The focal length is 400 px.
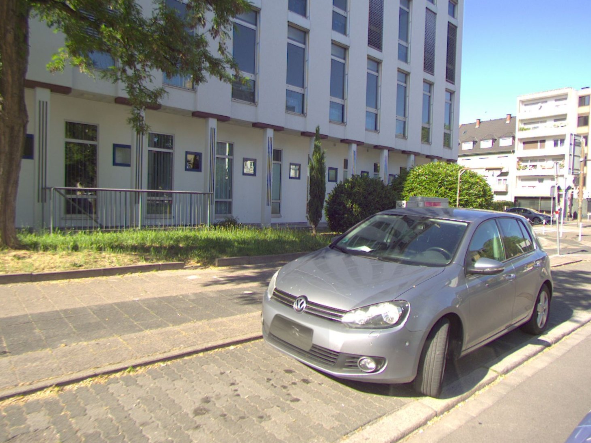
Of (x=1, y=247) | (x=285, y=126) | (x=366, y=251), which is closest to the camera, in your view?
(x=366, y=251)

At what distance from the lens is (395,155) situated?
21893 millimetres

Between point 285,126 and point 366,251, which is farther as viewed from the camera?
point 285,126

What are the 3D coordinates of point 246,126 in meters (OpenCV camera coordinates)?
(-1.87, -3.48, 15.17)

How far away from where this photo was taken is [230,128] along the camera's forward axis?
1469cm

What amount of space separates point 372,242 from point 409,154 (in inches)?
673

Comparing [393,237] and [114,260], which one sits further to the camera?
[114,260]

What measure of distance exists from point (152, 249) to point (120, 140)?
18.5 ft

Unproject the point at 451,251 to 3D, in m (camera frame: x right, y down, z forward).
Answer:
(1.44, 0.27, 3.81)

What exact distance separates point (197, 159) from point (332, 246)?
11174 mm

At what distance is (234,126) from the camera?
14.8 m

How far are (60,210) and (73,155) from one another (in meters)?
1.84

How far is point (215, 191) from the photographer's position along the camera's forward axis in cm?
1298

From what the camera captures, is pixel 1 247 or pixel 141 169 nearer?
pixel 1 247

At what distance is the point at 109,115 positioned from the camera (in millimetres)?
11739

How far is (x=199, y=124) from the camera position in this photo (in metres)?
13.8

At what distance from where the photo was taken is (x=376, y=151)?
68.0 ft

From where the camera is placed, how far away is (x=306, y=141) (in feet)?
56.7

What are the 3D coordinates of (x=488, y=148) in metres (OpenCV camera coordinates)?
(31.80, -11.65, 67.49)

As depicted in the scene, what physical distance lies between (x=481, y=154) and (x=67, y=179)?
6918 cm

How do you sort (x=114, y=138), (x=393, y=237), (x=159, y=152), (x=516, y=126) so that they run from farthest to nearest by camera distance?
(x=516, y=126) → (x=159, y=152) → (x=114, y=138) → (x=393, y=237)

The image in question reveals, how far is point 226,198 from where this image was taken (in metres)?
14.8

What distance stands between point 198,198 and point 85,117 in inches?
168
